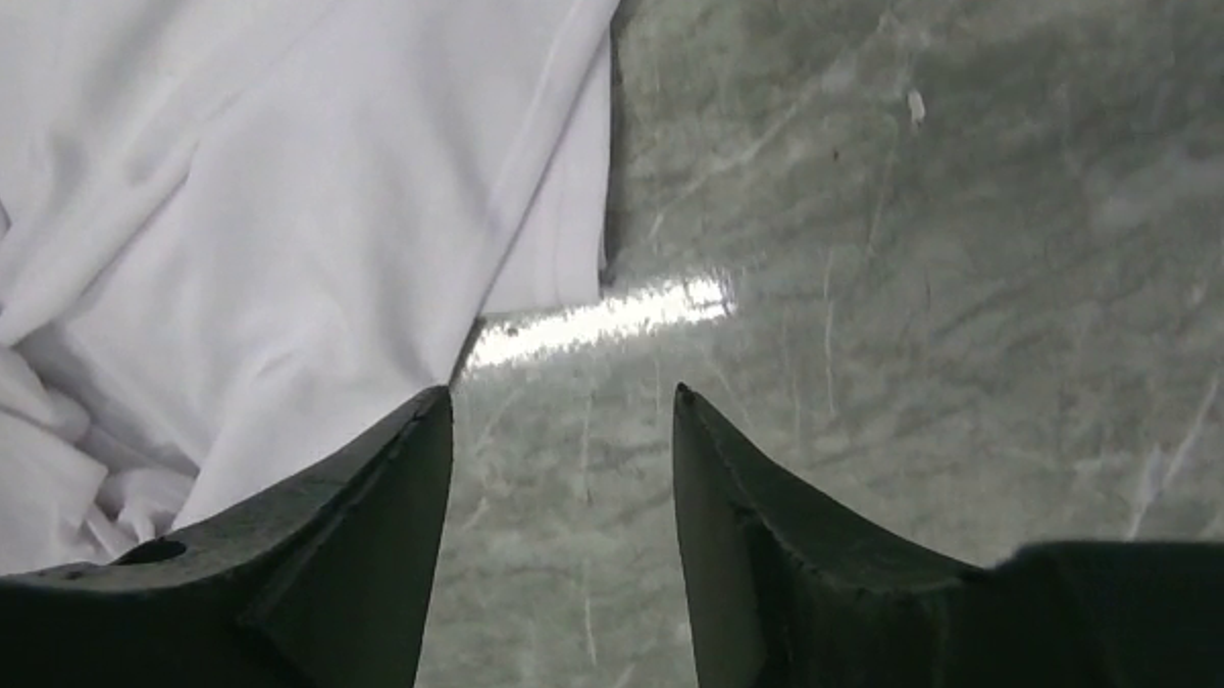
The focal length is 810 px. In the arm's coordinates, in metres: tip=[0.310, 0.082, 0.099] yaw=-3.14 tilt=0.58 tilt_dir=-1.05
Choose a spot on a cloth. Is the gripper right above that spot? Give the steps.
Cloth: pixel (266, 107)
Going straight down, the gripper lands at: (667, 265)
Gap right in the picture ≈ -0.098 m
Gap up in the picture ≈ 0.045 m
Picture right, in the arm's axes = (cos(yaw), sin(yaw)) = (cos(-3.14), sin(-3.14)) = (-1.000, -0.002)
Picture up, in the arm's axes = (-sin(yaw), cos(yaw)) = (0.002, -1.000)
Move = gap right × picture right + gap up × picture up = -0.098 × (-1.000, -0.002) + 0.045 × (0.002, -1.000) = (0.098, -0.045) m
New position = tip + move = (0.310, 0.082) + (0.098, -0.045) = (0.408, 0.037) m
Length of the move = √(0.098² + (-0.045)²) = 0.108 m
Lined up (within 0.02 m)? 0.108 ≥ 0.02, so no
